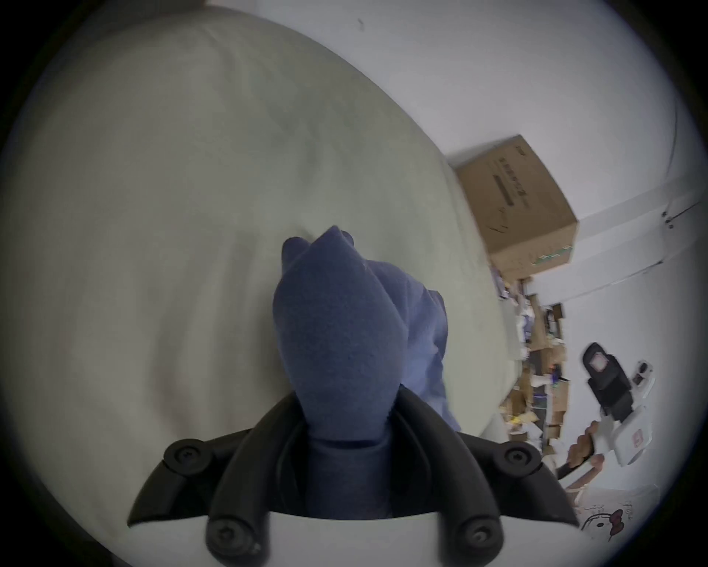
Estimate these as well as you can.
Prompt: What's the distance from my viewpoint to the point at column 210, row 247?
Response: 11.4 cm.

Prompt: Where along the depth axis is the point at column 173, row 316, counting from the camera?
Response: 8.8 cm.

Prompt: The point at column 506, row 336 is how far from the camera?
Response: 75.1 cm.

Prompt: What's the depth to the point at column 220, row 305?
Response: 11.1 cm.

Prompt: What is the true 3D distance from the point at column 506, row 336 to the point at column 442, row 184?
Response: 69.2 cm.

